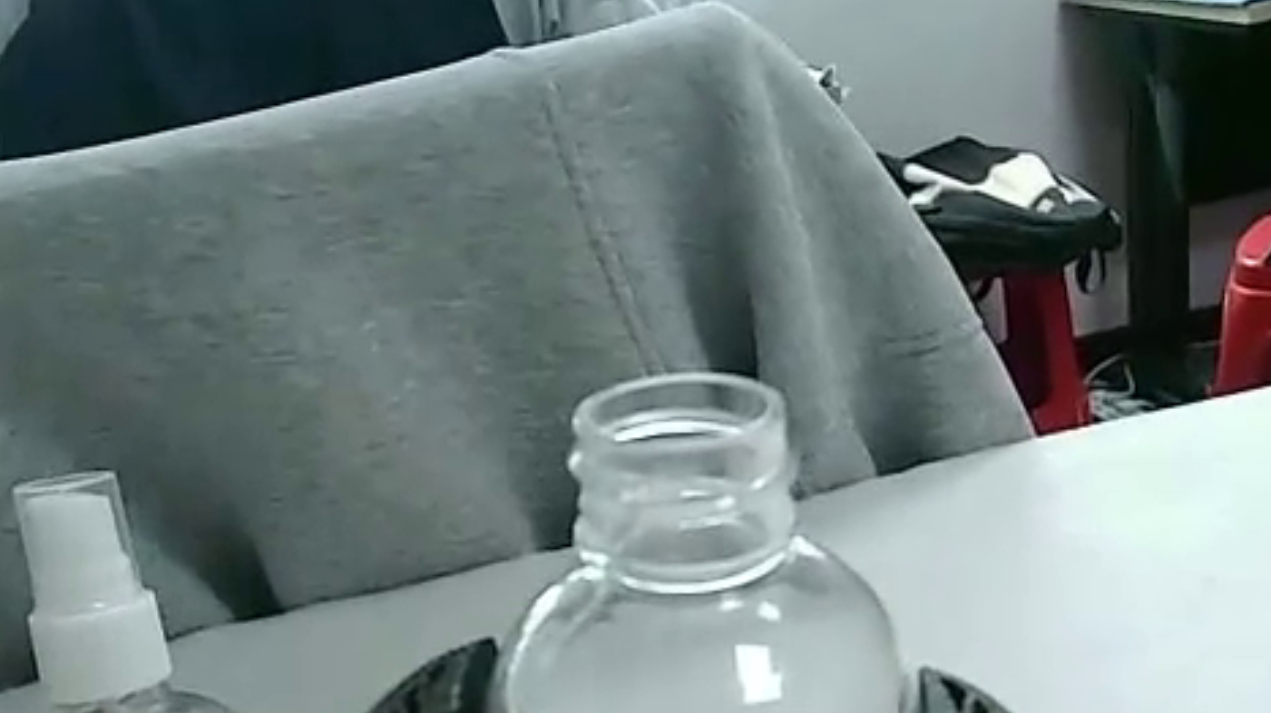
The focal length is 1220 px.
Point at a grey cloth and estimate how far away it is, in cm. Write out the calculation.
Pixel: (327, 322)
Endpoints: (324, 98), (440, 571)
Span in pixels = sqrt((440 - 324)^2 + (571 - 98)^2) = 487 px
Physical span: about 19.1 cm
Depth = focal length * physical span / span in pixels = 1220 * 19.1 / 487 = 47.8 cm
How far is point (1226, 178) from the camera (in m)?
2.168
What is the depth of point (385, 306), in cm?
46.3
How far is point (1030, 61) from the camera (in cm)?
229.4
